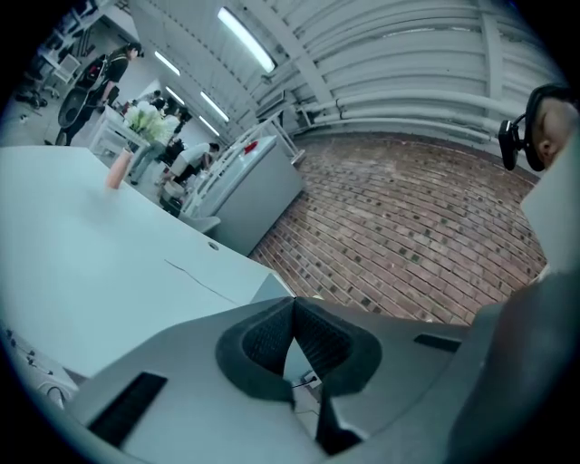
Of the pair the spot at pixel (317,156) and the spot at pixel (215,196), the one farther out is the spot at pixel (317,156).
The z-distance from the camera to the spot at pixel (276,207) is 124.1 cm.
Checking the spot at pixel (289,161) against the spot at pixel (256,280), the one with less depth is the spot at pixel (256,280).
The picture puts the spot at pixel (241,276) at a depth of 52.7 cm.
The spot at pixel (355,186) sits 106.7 cm from the camera.
The Euclidean distance from the spot at pixel (241,276) to the spot at pixel (289,161) measures 99.9 cm.
